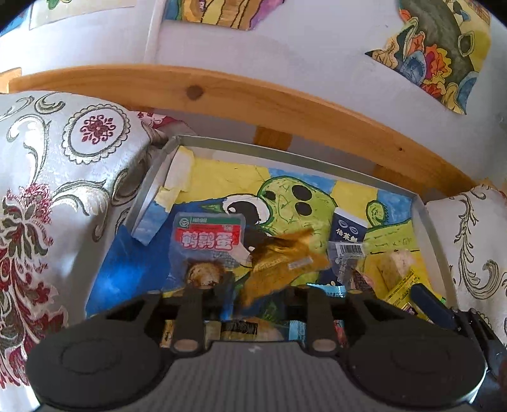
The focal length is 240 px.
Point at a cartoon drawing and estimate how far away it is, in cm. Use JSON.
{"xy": [285, 202], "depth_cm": 26.3}
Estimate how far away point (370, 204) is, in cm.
28.7
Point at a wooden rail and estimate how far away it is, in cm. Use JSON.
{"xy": [253, 95], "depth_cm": 24.6}
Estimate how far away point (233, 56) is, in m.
0.264
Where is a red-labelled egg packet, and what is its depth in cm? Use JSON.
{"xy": [207, 241], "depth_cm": 20.5}
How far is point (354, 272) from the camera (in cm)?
19.9
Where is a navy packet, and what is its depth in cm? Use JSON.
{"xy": [347, 229], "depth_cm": 24.8}
